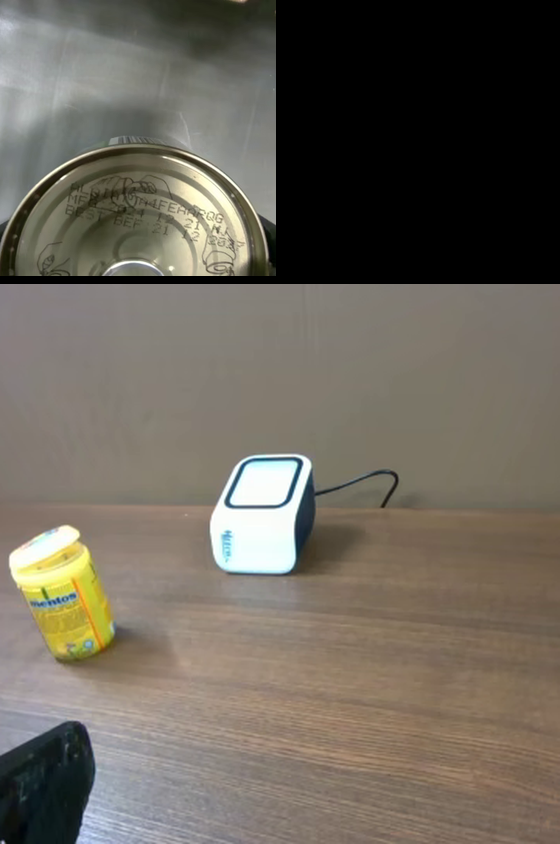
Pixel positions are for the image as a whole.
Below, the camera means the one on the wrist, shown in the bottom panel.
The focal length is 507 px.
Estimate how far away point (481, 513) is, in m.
0.599
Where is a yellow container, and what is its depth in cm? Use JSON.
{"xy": [64, 596], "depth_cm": 39.0}
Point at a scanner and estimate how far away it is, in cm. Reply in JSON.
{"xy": [263, 515], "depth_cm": 49.8}
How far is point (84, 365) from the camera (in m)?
0.664
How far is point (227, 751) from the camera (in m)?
0.318
